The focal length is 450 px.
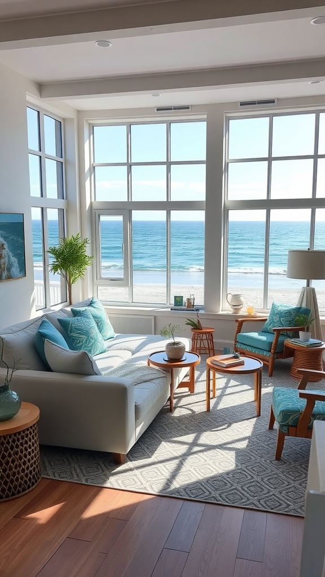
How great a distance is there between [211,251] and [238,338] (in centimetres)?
148

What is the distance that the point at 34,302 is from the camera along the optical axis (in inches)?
228

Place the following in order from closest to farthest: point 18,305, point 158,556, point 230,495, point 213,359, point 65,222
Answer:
point 158,556
point 230,495
point 213,359
point 18,305
point 65,222

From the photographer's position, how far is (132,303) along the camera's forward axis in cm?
736

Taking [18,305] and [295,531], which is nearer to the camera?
[295,531]

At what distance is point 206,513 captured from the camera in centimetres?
283

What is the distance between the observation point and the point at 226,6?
351cm

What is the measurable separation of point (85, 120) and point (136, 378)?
4.65 meters

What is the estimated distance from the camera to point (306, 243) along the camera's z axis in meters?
6.62

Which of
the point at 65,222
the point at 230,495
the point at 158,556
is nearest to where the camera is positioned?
the point at 158,556

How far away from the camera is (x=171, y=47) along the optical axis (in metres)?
4.54

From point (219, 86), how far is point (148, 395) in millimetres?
3735

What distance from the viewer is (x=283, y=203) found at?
6547mm

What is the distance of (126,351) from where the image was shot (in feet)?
16.7

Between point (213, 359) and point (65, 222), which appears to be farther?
point (65, 222)

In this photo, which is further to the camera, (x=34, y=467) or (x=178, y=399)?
(x=178, y=399)

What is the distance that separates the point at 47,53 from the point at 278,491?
4.67m

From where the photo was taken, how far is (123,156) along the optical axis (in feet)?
23.6

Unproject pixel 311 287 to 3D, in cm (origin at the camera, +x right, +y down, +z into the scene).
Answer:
(208, -2, 621)

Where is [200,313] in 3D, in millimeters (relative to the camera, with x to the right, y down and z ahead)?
(582, 384, 6809)

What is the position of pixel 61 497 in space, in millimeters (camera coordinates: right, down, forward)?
(-679, 1414, 3006)

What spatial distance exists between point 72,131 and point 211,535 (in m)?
5.97

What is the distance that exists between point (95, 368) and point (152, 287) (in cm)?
386
